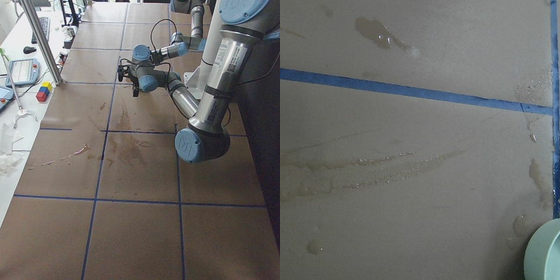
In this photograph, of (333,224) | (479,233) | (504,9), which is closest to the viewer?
(333,224)

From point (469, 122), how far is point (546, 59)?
0.131 meters

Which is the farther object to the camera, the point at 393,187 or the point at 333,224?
the point at 393,187

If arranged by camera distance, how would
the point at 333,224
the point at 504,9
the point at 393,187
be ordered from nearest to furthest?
1. the point at 333,224
2. the point at 393,187
3. the point at 504,9

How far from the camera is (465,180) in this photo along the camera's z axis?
32.2cm

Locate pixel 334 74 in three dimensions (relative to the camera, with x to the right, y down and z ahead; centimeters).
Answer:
(-7.9, -6.1, 28.6)

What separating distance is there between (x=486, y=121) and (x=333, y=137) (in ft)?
0.532

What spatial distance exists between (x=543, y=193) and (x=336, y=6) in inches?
11.51

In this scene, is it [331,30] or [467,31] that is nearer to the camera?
[331,30]

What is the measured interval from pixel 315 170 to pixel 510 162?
0.204m

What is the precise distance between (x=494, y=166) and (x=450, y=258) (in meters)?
0.105

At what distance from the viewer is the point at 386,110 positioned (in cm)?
30.0

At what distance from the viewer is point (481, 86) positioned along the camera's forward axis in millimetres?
340

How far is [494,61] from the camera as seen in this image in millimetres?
349

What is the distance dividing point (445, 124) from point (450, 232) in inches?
4.26

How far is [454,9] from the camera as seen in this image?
13.33 inches

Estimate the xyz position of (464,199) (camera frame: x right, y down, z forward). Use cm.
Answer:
(4.5, 6.1, 32.0)

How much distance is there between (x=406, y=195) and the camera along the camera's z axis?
0.299 m

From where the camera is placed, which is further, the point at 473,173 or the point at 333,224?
the point at 473,173

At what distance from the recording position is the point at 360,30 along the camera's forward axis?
0.981 ft

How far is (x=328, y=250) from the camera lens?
0.269m

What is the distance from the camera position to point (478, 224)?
322mm

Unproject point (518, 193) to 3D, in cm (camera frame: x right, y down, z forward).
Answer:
(10.7, 5.8, 34.3)
